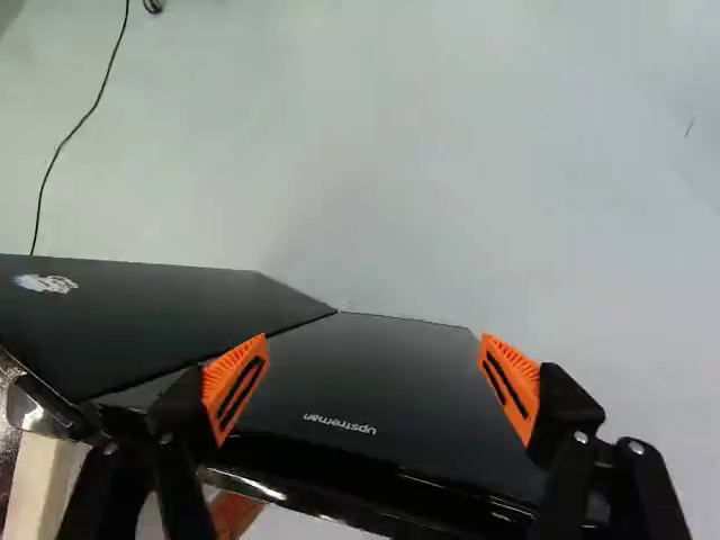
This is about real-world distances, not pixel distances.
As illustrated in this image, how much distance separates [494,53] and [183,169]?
4.246 ft

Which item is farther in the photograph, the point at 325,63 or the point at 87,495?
the point at 325,63

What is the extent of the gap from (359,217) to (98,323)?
780 mm

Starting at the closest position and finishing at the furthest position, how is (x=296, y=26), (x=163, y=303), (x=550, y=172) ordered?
1. (x=163, y=303)
2. (x=550, y=172)
3. (x=296, y=26)

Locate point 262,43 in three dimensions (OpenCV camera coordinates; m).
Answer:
(-0.446, -0.977, 1.080)

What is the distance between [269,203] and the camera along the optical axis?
42.36 inches

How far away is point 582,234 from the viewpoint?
0.861 metres

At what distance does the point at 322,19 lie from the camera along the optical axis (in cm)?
103.2

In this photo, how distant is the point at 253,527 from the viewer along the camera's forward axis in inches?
43.01

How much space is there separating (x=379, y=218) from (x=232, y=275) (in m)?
0.540

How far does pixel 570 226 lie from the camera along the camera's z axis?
867mm

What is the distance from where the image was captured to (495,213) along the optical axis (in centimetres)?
91.1

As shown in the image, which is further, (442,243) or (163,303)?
(442,243)

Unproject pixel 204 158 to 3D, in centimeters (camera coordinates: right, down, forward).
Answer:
(-71.2, -52.7, 113.3)

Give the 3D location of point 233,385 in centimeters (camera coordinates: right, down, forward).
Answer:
(-7.1, 5.3, 13.8)

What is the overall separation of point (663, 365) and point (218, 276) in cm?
139.3

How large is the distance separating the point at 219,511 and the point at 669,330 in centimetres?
153.7

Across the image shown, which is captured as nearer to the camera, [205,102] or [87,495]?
[87,495]

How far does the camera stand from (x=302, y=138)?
41.21 inches

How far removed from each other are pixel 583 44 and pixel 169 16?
1711mm

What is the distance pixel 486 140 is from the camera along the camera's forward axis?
3.007 ft

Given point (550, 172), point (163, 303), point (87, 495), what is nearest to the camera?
point (87, 495)

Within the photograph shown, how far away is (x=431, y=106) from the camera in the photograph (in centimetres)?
95.2
